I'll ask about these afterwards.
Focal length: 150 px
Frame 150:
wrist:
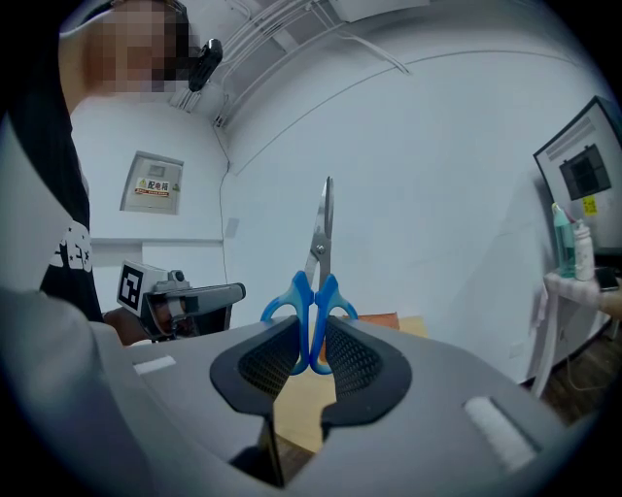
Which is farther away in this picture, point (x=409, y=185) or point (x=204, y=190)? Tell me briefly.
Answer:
Looks like point (x=204, y=190).
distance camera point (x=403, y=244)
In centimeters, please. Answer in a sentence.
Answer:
It's about 61cm away.
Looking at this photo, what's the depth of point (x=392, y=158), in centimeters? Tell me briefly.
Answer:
62cm or so.
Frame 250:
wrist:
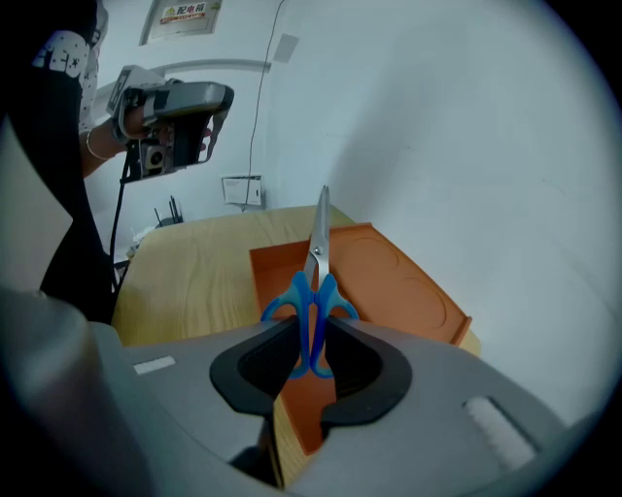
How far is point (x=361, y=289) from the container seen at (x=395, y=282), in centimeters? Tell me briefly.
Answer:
Best guess: 5cm.
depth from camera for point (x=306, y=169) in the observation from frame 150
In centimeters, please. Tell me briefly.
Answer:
About 89cm.
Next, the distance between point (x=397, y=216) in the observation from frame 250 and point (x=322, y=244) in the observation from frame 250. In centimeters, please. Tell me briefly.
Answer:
Estimated: 31cm.
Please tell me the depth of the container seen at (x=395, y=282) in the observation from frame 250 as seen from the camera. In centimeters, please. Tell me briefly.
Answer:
Depth: 18cm.
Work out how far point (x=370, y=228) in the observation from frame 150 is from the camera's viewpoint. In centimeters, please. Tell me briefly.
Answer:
69cm from the camera.
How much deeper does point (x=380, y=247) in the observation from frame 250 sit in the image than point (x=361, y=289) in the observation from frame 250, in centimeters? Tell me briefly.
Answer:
by 7cm
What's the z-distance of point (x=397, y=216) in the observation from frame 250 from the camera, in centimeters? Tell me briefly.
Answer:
Somewhere near 34cm.
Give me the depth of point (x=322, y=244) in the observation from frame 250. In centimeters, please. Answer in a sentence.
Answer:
I'd estimate 12cm.
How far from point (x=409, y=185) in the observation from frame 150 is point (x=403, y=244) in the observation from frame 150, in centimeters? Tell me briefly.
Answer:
Looks like 28cm.
